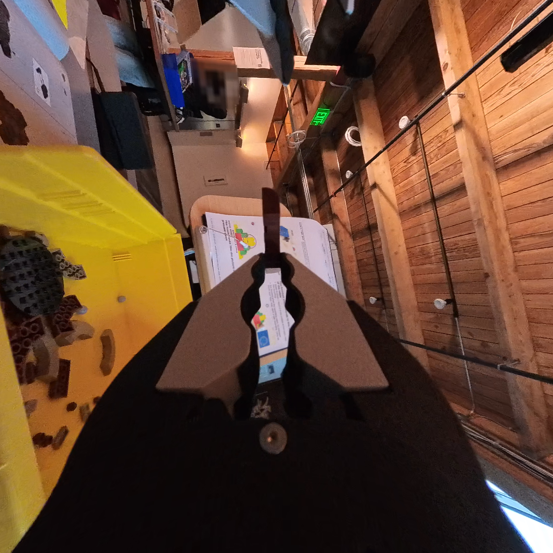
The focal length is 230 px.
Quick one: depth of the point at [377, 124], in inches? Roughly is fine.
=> Around 131 inches.
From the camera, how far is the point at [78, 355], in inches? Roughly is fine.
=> The depth is 9 inches.
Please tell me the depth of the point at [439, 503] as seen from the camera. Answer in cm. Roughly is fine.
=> Depth: 4 centimetres.
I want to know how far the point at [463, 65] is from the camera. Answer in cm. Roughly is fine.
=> Somewhere near 212 centimetres.
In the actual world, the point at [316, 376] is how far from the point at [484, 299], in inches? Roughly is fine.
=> It comes to 127 inches.
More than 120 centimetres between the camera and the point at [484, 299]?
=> yes
